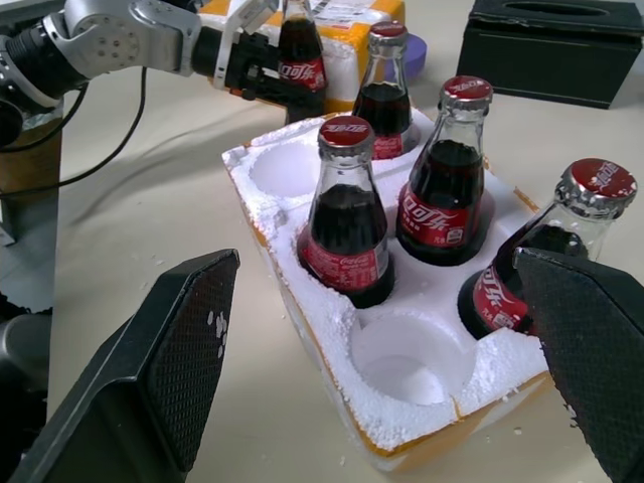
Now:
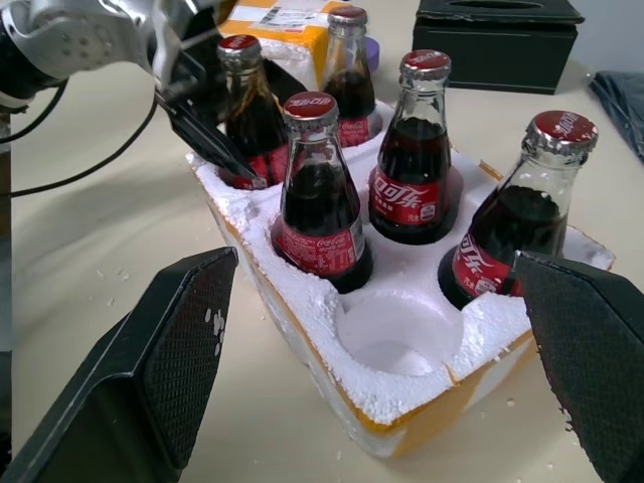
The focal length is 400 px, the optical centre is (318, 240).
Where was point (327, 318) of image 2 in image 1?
[342, 336]
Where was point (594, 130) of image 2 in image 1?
[633, 186]
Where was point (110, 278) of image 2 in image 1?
[143, 262]
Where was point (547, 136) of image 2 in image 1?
[582, 187]
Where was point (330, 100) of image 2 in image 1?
[366, 127]
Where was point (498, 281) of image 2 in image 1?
[517, 318]
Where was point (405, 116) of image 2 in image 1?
[441, 138]
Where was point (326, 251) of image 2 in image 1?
[349, 268]
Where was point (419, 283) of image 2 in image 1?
[437, 306]
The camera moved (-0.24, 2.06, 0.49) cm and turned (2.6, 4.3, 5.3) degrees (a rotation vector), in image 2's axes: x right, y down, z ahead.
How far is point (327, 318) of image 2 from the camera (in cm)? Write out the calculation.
Match in image 1: (342, 336)
Lens distortion: small
Corrected for the turn = (342, 336) rotated by (-2.6, -4.3, -5.3) degrees = (322, 354)
Shift in y = 354 - 318 = 36 px
Pixels from centre = 354 - 240 = 114 px
Depth = (focal length · move down - pixels from centre · move ahead) / shift = (400 · 2.06 - 114 · 0.49) / 36 = (824 - 55.86) / 36 = 768.14 / 36 = 21.3 cm
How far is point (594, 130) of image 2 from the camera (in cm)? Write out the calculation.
Match in image 1: (633, 186)
Lens distortion: small
Corrected for the turn = (633, 186) rotated by (-2.6, -4.3, -5.3) degrees = (580, 181)
Shift in y = 181 - 130 = 51 px
Pixels from centre = 181 - 240 = -59 px
Depth = (focal length · move down - pixels from centre · move ahead) / shift = (400 · 2.06 - (-59) · 0.49) / 51 = (824 - (-28.91)) / 51 = 852.91 / 51 = 16.7 cm
